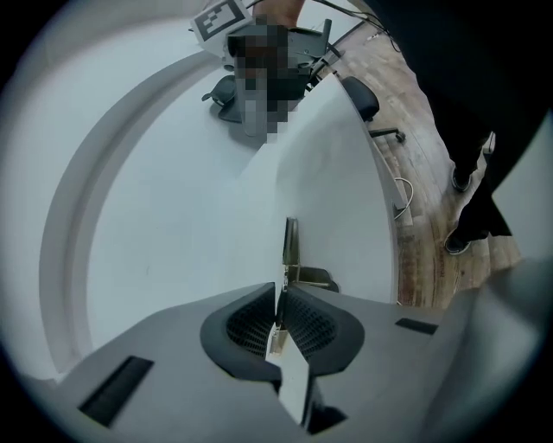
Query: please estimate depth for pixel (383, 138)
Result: 668 millimetres
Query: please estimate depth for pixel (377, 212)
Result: 97 millimetres
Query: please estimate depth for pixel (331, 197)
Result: 145 millimetres
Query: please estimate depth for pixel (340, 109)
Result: 163 millimetres
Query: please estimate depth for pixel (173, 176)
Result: 512 millimetres
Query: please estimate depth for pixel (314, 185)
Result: 175 millimetres
